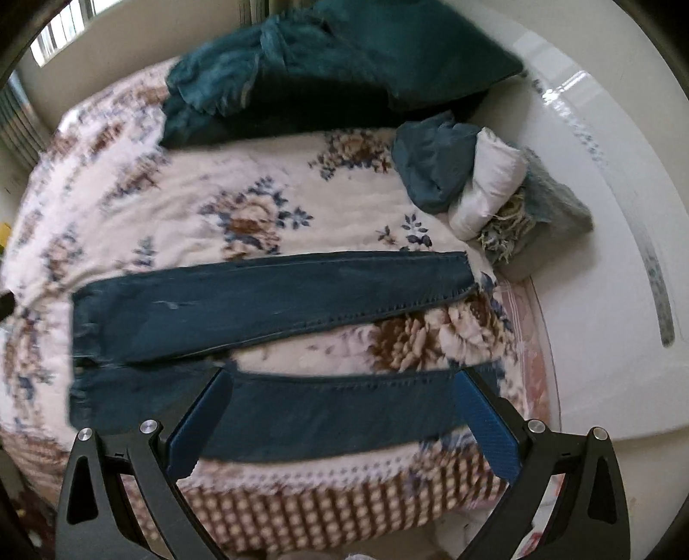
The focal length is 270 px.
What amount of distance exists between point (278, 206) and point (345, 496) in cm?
43.2

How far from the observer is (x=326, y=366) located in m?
0.336

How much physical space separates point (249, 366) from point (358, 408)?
0.500 ft

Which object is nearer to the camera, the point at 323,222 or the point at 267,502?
the point at 267,502

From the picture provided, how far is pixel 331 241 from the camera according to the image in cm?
38.6

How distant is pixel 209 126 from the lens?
374 millimetres

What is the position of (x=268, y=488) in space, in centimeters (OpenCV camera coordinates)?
(-9.6, 25.4, 26.1)

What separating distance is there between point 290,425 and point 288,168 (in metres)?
0.396

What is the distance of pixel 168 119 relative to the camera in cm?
36.8

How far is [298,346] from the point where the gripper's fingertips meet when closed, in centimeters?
21.9

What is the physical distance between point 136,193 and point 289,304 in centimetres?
36.8

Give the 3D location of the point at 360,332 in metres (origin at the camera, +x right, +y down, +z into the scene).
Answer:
(0.025, 0.056, 0.358)

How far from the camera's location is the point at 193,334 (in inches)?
12.05

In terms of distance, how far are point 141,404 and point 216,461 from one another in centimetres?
12.7

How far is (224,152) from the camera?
0.403 m

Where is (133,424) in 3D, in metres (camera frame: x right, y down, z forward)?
(-0.281, 0.179, 0.238)

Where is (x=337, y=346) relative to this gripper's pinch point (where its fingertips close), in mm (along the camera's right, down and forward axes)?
(-8, 38, 217)

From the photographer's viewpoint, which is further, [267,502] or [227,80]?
[227,80]

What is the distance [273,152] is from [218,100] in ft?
0.505

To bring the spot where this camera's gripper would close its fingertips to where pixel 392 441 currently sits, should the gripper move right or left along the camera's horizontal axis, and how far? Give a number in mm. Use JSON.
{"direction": "right", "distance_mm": 67}

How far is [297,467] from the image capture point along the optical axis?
0.919ft

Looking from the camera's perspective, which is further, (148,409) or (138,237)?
(138,237)

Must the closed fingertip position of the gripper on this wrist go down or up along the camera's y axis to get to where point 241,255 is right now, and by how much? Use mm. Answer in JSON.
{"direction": "up", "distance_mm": 87}

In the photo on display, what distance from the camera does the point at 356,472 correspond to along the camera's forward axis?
29.0cm

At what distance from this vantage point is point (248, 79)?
0.315m
